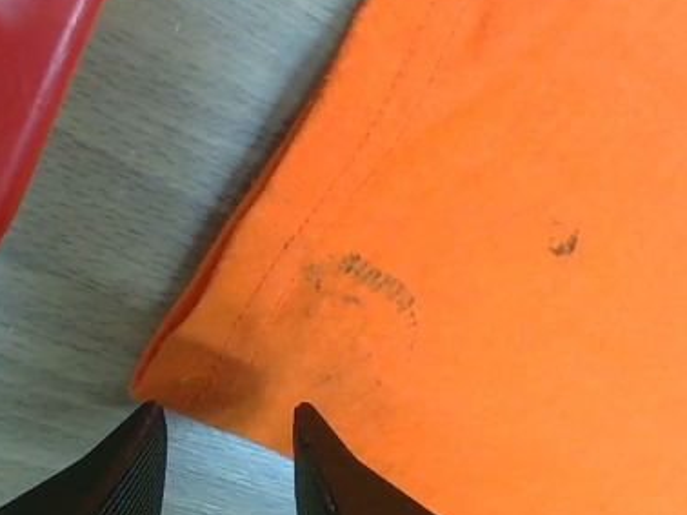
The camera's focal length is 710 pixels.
Input: Tell me the distance from the viewpoint to the point at (368, 57). Use inches. Answer in a sentence.
Output: From the lens, the point at (368, 57) is about 5.9 in away.
Input: Which one's further back, the point at (8, 319) or the point at (458, 257)? Answer in a sentence.
Output: Comparing the point at (458, 257) and the point at (8, 319), the more distant object is the point at (458, 257).
Input: Given the point at (180, 373) and the point at (486, 355), return the one farther from the camera. Answer in a sentence.
Output: As for the point at (180, 373) and the point at (486, 355), the farther away is the point at (486, 355).
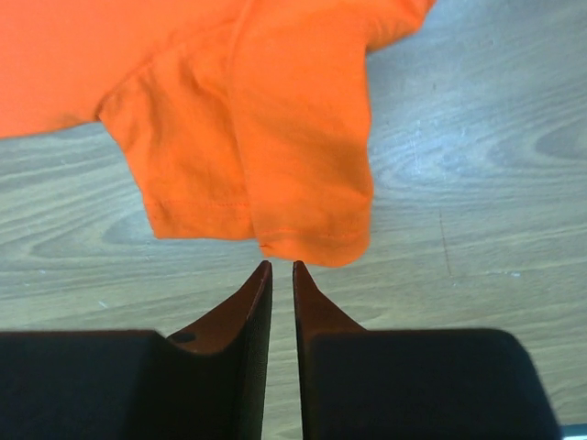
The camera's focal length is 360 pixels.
Input: Tell me the distance from the viewpoint to the point at (90, 298). Use inches. Answer in a sentence.
Output: From the lens, the point at (90, 298) is about 8.2 in away.
Input: Which one's further back, the point at (379, 230) or the point at (260, 283)? Answer in a sentence.
Output: Comparing the point at (260, 283) and the point at (379, 230), the more distant object is the point at (379, 230).
Input: Given the point at (397, 96) and the point at (281, 32), return the one farther from the camera. Answer in a sentence.
Output: As for the point at (397, 96) and the point at (281, 32), the farther away is the point at (397, 96).
